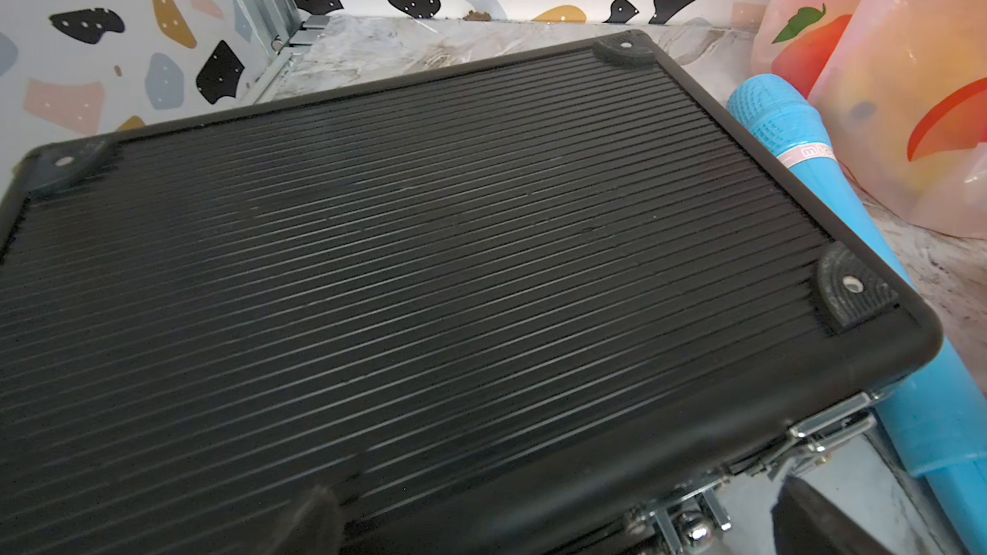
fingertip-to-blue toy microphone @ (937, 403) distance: 14 cm
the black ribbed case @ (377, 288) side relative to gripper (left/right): left
